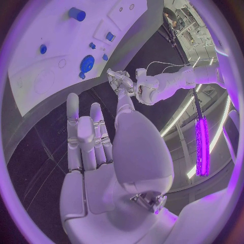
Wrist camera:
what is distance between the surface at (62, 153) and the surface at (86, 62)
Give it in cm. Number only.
69.1
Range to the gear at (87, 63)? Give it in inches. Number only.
7.5
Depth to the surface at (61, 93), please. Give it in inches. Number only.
7.8
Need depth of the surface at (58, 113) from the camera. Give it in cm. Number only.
58.1
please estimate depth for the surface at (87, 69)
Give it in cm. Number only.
21.0
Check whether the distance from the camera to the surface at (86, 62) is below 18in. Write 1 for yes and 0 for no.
1
